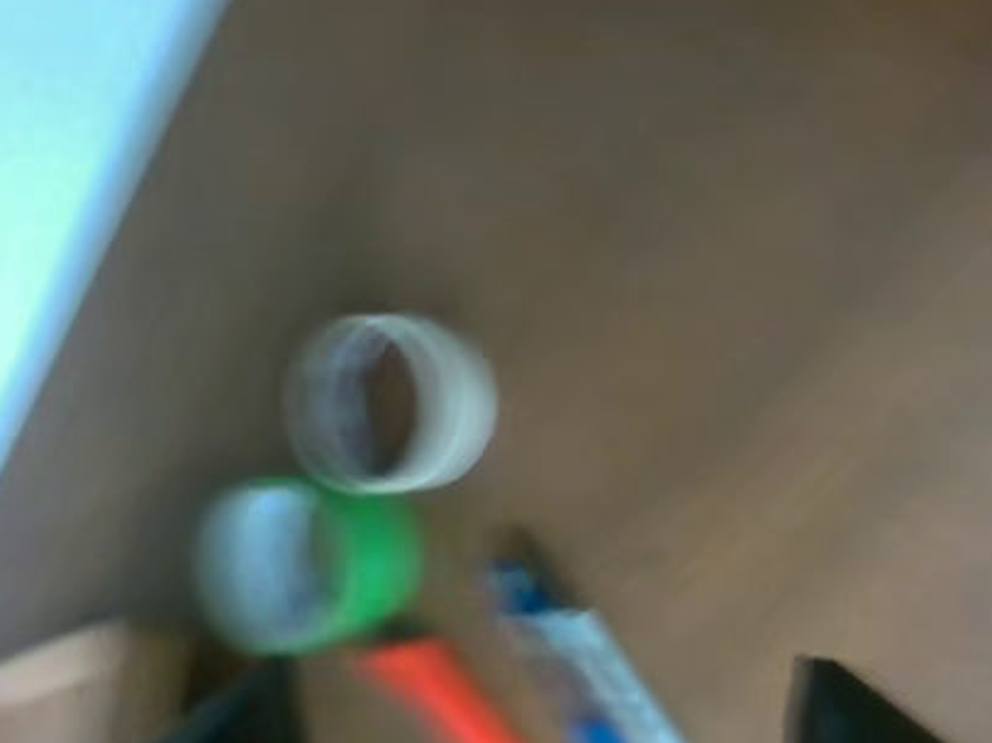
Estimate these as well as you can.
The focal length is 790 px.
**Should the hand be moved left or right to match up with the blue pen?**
left

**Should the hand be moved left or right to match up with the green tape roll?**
left

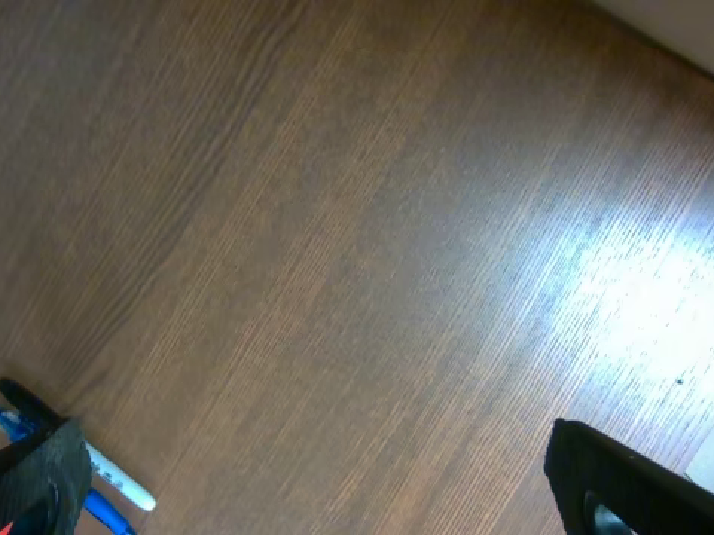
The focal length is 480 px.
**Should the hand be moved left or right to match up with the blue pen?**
left

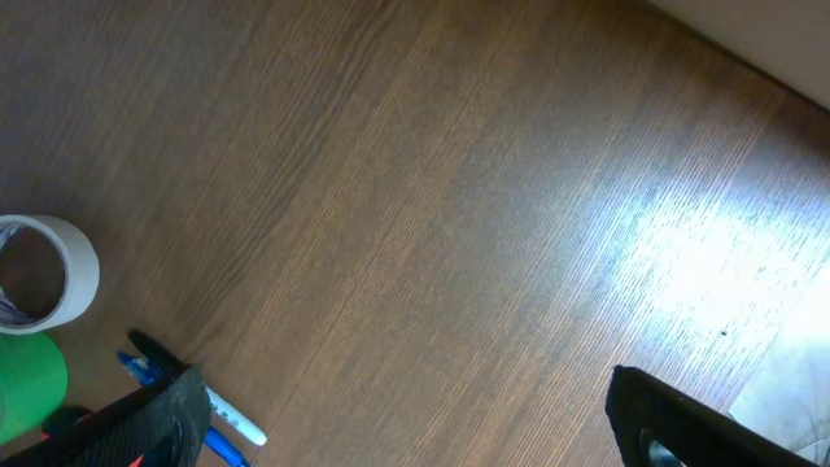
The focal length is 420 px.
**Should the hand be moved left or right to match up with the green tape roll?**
left

